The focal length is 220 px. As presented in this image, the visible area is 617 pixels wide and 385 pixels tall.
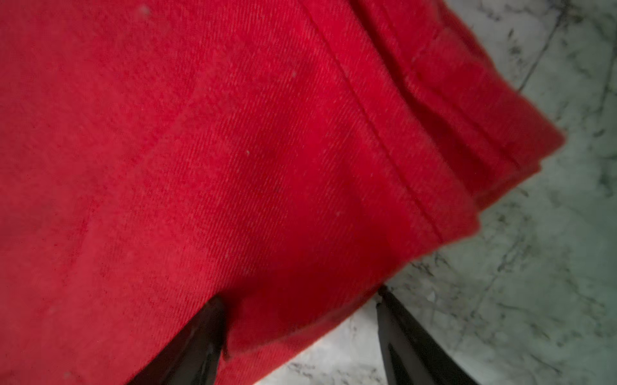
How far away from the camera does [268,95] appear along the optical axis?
8.6 cm

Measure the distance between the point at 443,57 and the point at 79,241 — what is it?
18.2 centimetres

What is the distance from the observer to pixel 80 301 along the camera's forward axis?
11.0 centimetres

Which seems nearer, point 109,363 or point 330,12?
point 330,12

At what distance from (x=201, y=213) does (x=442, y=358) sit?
3.78 inches

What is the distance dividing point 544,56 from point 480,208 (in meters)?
0.065

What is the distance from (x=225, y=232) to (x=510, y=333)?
0.440ft

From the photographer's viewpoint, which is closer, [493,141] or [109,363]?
[493,141]

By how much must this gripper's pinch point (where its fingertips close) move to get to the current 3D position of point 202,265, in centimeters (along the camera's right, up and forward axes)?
(-4.4, 1.8, 0.1)

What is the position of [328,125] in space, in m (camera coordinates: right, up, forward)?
(0.011, 0.023, 0.085)

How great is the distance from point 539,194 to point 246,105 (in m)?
0.130

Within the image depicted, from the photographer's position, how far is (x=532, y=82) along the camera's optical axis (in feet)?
0.298

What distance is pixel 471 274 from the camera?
99 millimetres

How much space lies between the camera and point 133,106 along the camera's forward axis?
0.319 ft

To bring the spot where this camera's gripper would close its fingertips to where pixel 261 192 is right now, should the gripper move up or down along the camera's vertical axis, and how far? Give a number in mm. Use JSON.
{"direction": "up", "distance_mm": 49}

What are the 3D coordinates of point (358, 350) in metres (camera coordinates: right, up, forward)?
(0.028, -0.075, 0.107)

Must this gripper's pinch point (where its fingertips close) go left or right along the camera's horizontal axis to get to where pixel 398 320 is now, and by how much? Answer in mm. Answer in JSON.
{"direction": "right", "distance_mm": 34}

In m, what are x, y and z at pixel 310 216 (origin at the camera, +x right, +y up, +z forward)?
(0.004, -0.011, 0.091)

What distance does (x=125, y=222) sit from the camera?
0.329ft

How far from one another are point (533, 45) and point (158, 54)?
16.0cm

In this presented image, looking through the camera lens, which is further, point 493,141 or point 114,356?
point 114,356

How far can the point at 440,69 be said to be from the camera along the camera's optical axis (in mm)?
82

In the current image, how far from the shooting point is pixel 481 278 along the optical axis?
0.098m

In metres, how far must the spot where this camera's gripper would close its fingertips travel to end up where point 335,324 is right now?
0.020

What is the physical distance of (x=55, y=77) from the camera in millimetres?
102
